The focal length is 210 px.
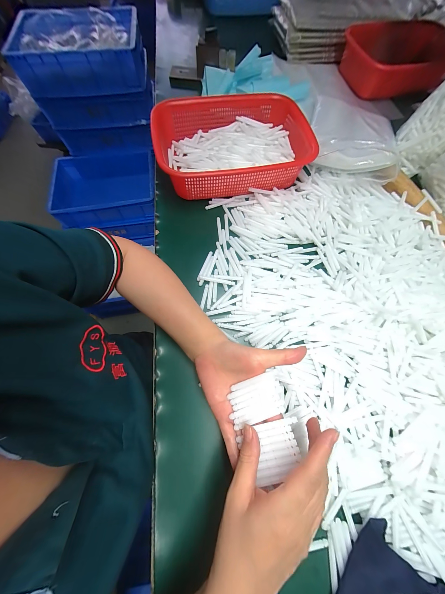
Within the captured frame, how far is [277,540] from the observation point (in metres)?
0.16

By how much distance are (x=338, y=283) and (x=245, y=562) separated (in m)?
0.33

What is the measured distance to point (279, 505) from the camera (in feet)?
0.54

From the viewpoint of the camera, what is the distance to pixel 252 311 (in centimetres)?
32.3

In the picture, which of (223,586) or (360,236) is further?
(360,236)

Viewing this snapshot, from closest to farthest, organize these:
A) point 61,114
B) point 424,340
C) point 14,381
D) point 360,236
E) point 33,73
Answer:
point 14,381 → point 424,340 → point 360,236 → point 33,73 → point 61,114

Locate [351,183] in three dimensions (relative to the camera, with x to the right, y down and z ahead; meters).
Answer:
(0.256, -0.225, 0.413)

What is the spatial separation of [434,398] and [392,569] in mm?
189

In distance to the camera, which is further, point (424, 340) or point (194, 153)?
point (194, 153)

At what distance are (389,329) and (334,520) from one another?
248 millimetres

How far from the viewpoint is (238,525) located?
17.2 cm

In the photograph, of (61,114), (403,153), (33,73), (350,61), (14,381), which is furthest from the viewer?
(61,114)

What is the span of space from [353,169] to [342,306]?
302mm

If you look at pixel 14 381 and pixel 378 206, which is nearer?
pixel 14 381

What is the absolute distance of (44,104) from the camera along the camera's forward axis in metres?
0.74

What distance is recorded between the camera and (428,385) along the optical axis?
28.1 centimetres

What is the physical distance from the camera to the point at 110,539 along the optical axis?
180mm

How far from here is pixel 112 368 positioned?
0.766 ft

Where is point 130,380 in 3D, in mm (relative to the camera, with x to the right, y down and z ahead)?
(-110, 99, 247)

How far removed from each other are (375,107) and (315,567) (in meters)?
0.92

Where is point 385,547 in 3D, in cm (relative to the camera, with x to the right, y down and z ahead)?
(17.2, 26.5, 22.0)

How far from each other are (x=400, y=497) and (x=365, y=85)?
821 millimetres

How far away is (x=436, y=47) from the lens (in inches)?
21.42
